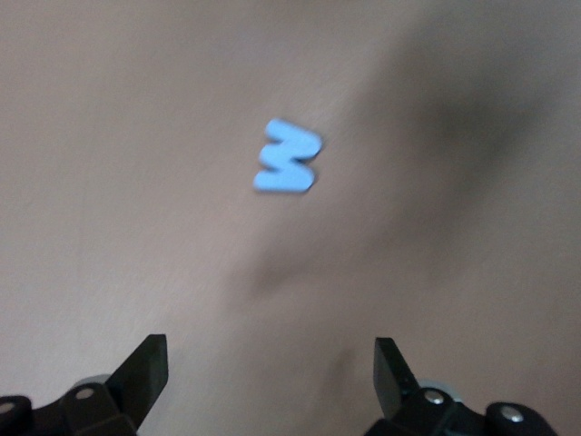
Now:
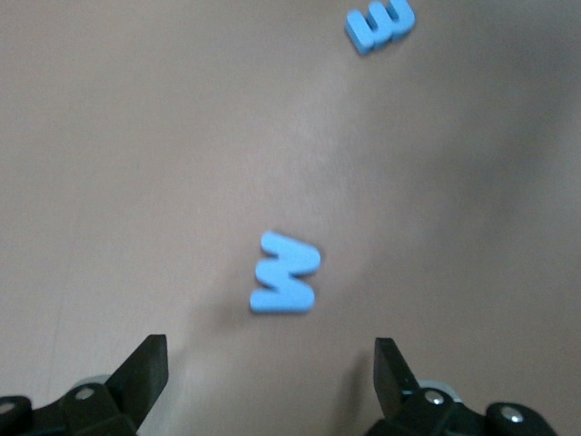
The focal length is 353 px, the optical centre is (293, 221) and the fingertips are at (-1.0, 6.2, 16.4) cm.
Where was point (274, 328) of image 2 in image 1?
[275, 206]
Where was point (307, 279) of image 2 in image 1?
[308, 162]
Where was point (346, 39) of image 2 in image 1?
out of view
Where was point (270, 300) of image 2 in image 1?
[273, 180]
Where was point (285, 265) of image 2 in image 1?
[288, 150]
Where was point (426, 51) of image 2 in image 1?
out of view
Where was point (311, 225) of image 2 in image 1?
[314, 115]
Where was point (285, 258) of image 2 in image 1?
[288, 144]
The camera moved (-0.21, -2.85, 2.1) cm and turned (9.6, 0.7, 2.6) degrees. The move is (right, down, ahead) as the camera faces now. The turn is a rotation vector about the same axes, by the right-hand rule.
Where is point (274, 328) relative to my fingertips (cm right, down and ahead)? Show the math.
Same point in image 1: (275, 206)
Lens distortion: small
Corrected for the turn = (275, 206) rotated by (-9.6, -0.7, -2.6) degrees = (271, 266)
Shift in y = 266 - 328 = -62 px
Pixels from centre = 266 - 221 = 45 px
Depth = (focal length · move down - pixels from centre · move ahead) / shift = (353 · (-2.85) - 45 · 2.1) / (-62) = (-1006.05 - 94.5) / (-62) = -1100.55 / (-62) = 17.8 cm
Right of the camera = (x - centre x) · depth / focal length = (274 - 293) · 17.8 / 353 = -1.0 cm
Down from the camera = (y - centre y) · depth / focal length = (328 - 221) · 17.8 / 353 = 5.4 cm
From the fingertips = (right, down, depth) - fingertips = (-1.0, 5.4, 17.8) - (-1.0, 6.2, 16.4) = (0.0, -0.8, 1.4) cm
Between the fingers? maybe
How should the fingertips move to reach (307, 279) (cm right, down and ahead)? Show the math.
Same point in image 1: (308, 162)
Lens distortion: small
Corrected for the turn = (308, 162) rotated by (-9.6, -0.7, -2.6) degrees = (302, 221)
Shift in y = 221 - 279 = -58 px
Pixels from centre = 221 - 221 = 0 px
Depth = (focal length · move down - pixels from centre · move ahead) / shift = (353 · (-2.85) - 0 · 2.1) / (-58) = (-1006.05 - 0) / (-58) = -1006.05 / (-58) = 17.3 cm
Right of the camera = (x - centre x) · depth / focal length = (307 - 293) · 17.3 / 353 = 0.7 cm
Down from the camera = (y - centre y) · depth / focal length = (279 - 221) · 17.3 / 353 = 2.8 cm
From the fingertips = (right, down, depth) - fingertips = (0.7, 2.8, 17.3) - (-1.0, 6.2, 16.4) = (1.7, -3.4, 0.9) cm
Between the fingers? no
